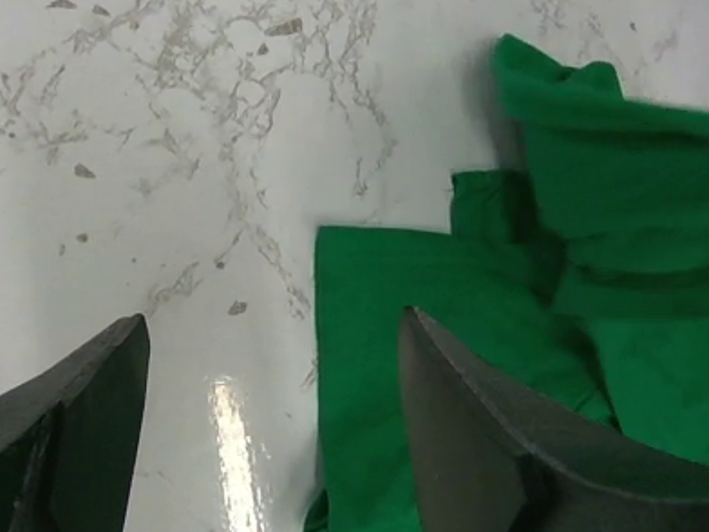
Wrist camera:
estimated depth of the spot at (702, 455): 18.6 inches.
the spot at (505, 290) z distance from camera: 16.9 inches.
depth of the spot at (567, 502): 2.6 inches.
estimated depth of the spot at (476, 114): 18.2 inches.
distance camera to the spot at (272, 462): 14.2 inches.
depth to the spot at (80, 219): 13.3 inches.
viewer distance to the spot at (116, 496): 4.6 inches.
